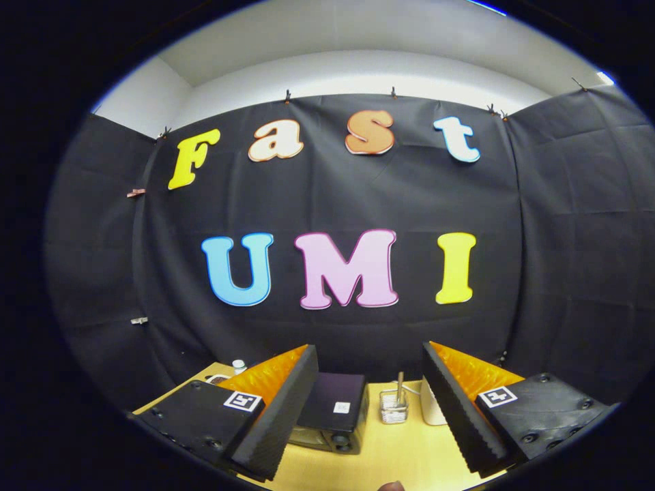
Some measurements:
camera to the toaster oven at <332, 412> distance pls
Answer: 13.2 in
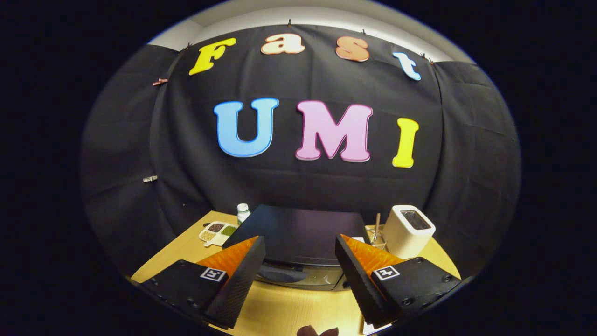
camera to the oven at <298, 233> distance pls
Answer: 12.6 in
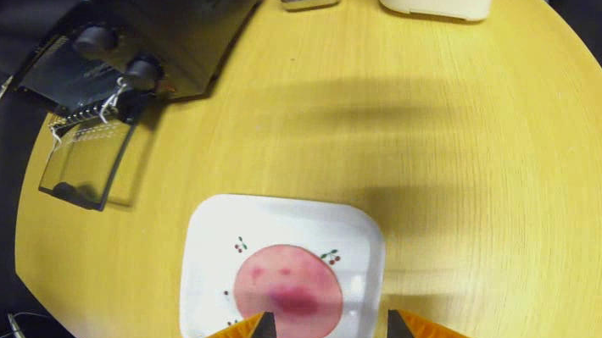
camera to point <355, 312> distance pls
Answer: 6.4 in
